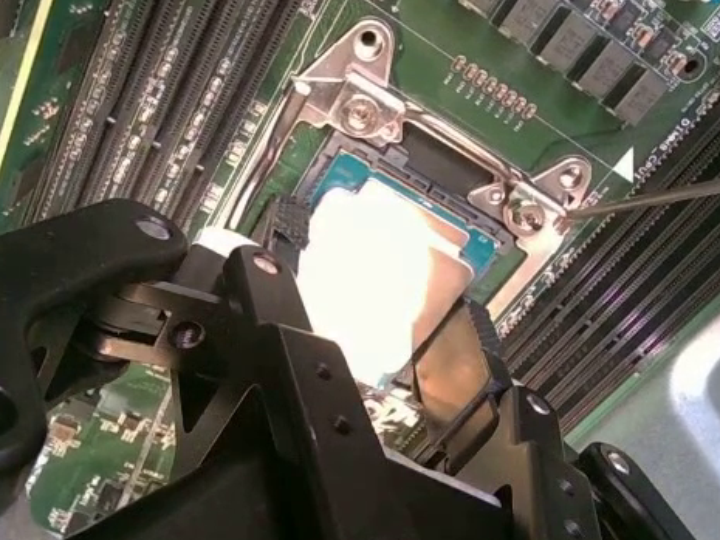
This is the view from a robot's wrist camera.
[request] Check: the surface at (x=180, y=325) nearer than 150 millimeters to camera? Return JSON.
[reply] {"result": true}
[request] Check: the surface at (x=508, y=311) nearer than 200 millimeters to camera? Return JSON.
[reply] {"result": true}
[request] Check: the surface at (x=273, y=45) nearer than 50 millimeters to camera? Return JSON.
[reply] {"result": false}
